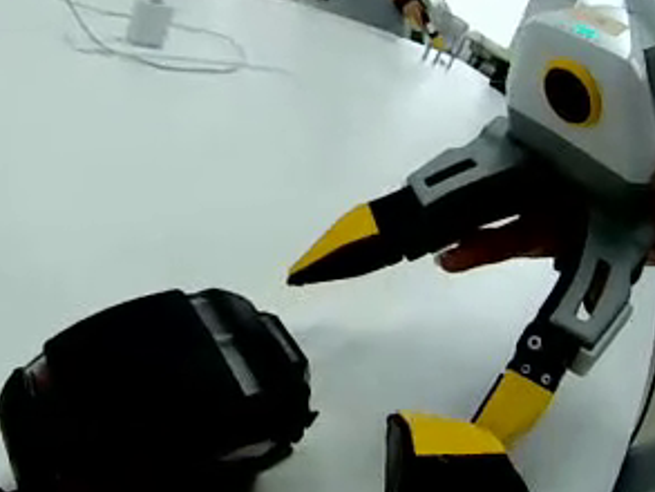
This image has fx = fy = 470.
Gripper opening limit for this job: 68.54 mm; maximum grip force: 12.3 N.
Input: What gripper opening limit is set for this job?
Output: The gripper opening limit is set to 68.54 mm.
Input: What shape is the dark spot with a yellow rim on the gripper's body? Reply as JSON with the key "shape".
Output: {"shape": "round"}
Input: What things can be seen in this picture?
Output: A grey gripper with black and yellow fingers, a bulky black object, a white surface, and a pale cable in the background.
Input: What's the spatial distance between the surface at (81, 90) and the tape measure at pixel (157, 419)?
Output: Roughly 352 mm
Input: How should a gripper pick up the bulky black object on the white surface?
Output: Open the fingers wide, grip it gently around its sides, and check the hold before lifting.
